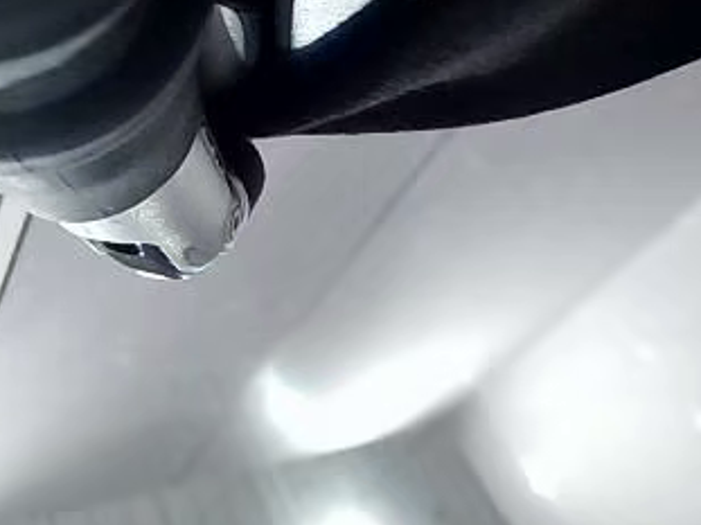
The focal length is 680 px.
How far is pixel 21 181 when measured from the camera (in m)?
0.076

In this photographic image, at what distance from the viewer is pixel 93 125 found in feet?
0.218

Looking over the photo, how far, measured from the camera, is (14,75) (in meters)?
0.054

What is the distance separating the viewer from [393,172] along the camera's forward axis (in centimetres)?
113.7

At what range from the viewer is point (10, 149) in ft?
0.214

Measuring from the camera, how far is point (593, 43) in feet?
0.419

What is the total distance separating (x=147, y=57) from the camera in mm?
67
